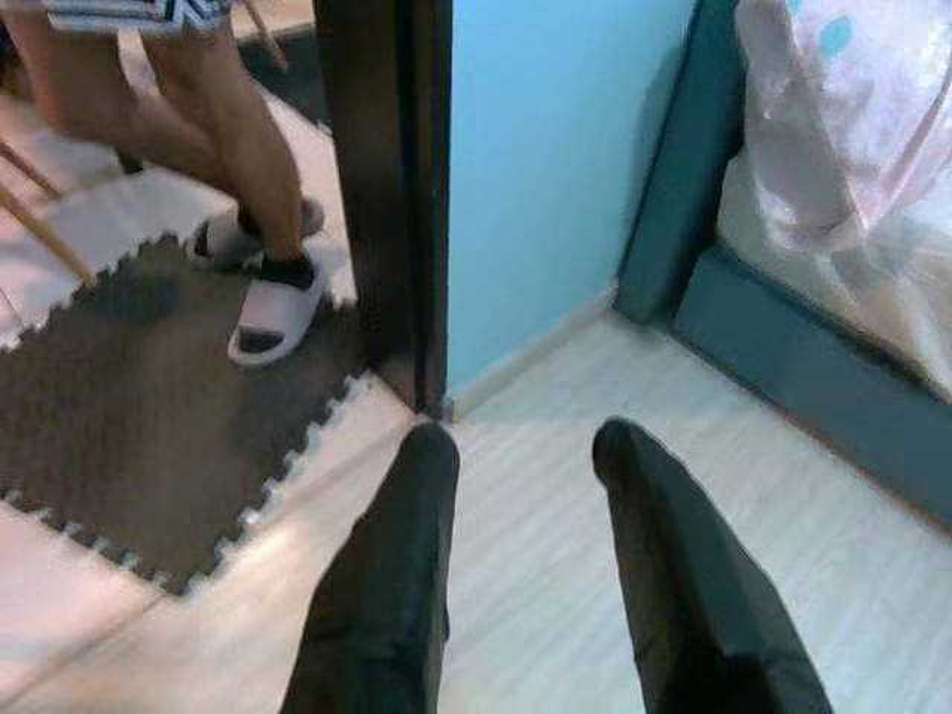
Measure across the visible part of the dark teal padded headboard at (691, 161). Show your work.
Actual size ~ 9.9 cm
Endpoints: (658, 152), (724, 171)
Size in the image = sqrt((724 - 658)**2 + (171 - 152)**2) = 69 px
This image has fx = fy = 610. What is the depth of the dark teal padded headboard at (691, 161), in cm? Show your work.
Depth = focal length * actual size / size in the image = 610 * 9.9 / 69 = 87.5 cm
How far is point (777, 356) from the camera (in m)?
0.957
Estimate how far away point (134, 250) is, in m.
1.123
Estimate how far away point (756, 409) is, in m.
1.030
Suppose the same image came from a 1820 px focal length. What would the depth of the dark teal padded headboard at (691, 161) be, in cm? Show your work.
Depth = focal length * actual size / size in the image = 1820 * 9.9 / 69 = 261.1 cm
